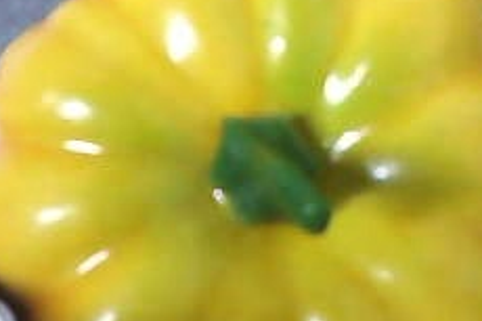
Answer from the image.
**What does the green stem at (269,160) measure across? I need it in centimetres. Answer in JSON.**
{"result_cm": 1.1}

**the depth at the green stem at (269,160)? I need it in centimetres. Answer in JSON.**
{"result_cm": 9.9}

